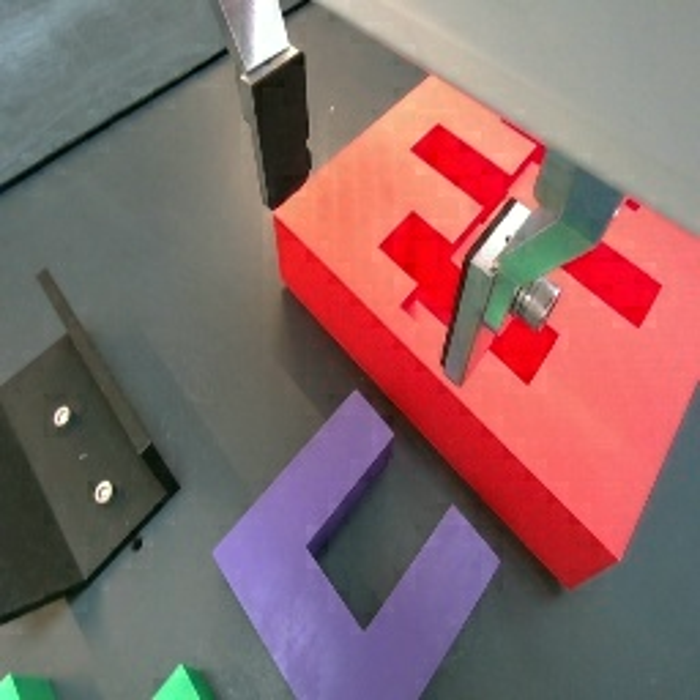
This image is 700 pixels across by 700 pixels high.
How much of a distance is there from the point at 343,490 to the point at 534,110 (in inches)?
6.92

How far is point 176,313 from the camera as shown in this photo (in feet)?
0.99

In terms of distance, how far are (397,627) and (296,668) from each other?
1.84 inches

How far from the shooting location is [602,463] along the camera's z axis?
0.656 ft

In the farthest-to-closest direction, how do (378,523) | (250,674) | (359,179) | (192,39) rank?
(192,39), (359,179), (378,523), (250,674)

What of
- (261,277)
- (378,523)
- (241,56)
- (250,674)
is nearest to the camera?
(241,56)

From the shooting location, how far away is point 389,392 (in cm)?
26.8

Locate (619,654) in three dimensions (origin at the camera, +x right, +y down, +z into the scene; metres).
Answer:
(0.141, 0.117, 0.215)

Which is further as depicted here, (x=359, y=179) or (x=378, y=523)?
(x=359, y=179)

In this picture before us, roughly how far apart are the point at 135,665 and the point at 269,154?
196 mm

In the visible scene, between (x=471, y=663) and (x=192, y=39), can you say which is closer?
(x=471, y=663)

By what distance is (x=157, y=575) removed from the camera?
0.23 metres

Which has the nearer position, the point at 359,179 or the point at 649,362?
the point at 649,362

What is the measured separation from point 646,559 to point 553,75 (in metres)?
0.25

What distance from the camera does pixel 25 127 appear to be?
0.35 m

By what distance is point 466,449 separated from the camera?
0.23 metres

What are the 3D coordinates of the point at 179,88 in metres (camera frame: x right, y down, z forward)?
(-0.160, -0.191, 0.414)

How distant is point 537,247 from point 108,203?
0.35 metres

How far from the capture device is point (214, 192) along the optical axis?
35.3 centimetres

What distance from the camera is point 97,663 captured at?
0.21m

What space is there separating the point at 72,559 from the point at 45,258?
0.611 feet

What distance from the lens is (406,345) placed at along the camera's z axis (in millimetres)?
228

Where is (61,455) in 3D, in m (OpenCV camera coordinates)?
(-0.166, 0.047, 0.249)
